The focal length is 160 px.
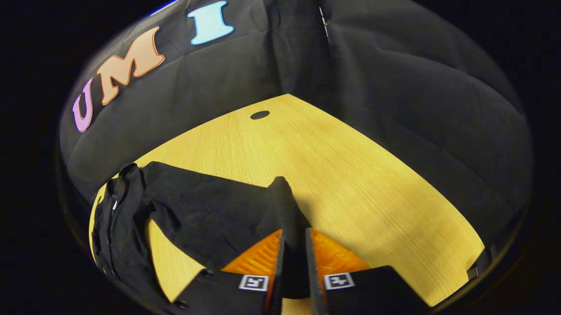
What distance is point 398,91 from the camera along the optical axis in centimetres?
44.6

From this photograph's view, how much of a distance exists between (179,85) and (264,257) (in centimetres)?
71.2

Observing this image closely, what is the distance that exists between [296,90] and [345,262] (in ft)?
2.561

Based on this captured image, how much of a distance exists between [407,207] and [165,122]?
32.02 inches

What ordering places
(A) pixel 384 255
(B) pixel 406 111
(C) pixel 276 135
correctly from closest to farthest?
(A) pixel 384 255 → (C) pixel 276 135 → (B) pixel 406 111

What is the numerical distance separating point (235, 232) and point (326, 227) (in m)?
0.113

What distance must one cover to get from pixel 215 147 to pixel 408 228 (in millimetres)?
425

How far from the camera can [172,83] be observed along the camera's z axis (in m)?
0.489

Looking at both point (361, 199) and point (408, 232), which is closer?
point (408, 232)

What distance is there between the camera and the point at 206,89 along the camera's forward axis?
0.568m

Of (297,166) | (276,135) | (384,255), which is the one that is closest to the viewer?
(384,255)

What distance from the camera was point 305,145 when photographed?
312 millimetres

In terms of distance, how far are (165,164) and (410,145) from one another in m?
0.832

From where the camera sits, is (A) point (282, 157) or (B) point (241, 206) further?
(A) point (282, 157)

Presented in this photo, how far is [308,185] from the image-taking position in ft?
0.754

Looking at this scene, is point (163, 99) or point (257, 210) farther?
point (163, 99)

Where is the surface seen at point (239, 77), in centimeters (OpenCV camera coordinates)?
(-17.1, -37.9, 59.2)

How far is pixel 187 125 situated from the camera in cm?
61.4

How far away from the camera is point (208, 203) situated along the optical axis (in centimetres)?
23.2

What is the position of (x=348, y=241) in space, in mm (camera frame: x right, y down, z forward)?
(75, 103, 147)

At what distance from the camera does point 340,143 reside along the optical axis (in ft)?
0.966

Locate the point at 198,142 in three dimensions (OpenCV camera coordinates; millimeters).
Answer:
(-246, -59, 447)

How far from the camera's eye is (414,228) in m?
0.129
